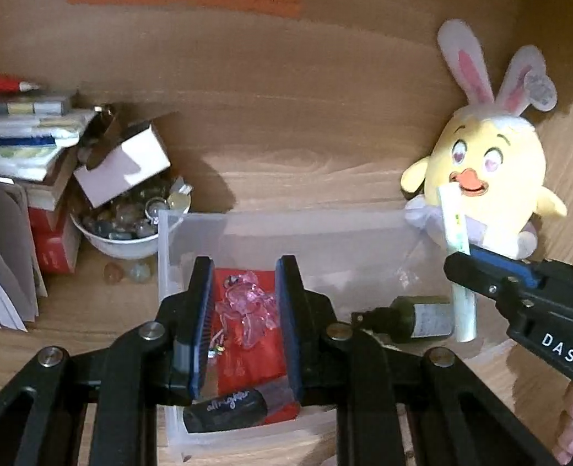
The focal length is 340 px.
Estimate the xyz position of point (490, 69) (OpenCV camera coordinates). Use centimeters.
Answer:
(28.8, -20.6, 36.4)

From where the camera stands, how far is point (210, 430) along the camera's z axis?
16.2cm

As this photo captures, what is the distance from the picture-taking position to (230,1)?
23.7 cm

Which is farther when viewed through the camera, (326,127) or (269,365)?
(326,127)

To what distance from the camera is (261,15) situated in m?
0.254

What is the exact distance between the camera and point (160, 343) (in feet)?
0.243

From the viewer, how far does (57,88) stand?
232mm

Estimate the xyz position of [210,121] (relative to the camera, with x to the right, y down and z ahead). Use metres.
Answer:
(-0.073, -0.108, 0.310)

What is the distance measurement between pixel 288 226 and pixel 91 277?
18.1cm

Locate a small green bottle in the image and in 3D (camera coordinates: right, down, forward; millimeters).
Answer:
[419,316], at (108, 70, 257)

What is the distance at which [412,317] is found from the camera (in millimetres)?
256

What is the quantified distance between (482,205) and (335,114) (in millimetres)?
191

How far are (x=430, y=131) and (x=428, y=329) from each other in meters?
0.268

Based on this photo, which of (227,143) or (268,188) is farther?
(268,188)

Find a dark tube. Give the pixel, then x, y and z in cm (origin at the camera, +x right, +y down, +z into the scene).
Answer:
[231, 411], at (-2.8, 10.4, 17.5)

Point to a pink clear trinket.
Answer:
[248, 305]

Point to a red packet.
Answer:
(270,354)

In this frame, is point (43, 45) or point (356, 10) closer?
point (43, 45)

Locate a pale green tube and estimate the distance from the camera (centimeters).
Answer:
(460, 233), 20.8 centimeters

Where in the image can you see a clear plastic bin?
(171,244)

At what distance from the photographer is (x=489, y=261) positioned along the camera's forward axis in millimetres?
190

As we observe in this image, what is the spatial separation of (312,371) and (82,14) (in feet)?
0.987

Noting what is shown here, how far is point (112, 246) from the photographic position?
0.798 ft
